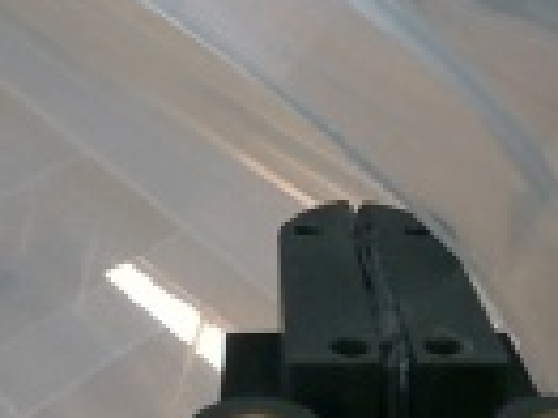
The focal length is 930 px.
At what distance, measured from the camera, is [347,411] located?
0.079 meters

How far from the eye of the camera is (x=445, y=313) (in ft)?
0.278

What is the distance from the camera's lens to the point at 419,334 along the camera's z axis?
0.267ft

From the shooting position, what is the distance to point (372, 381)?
3.10 inches
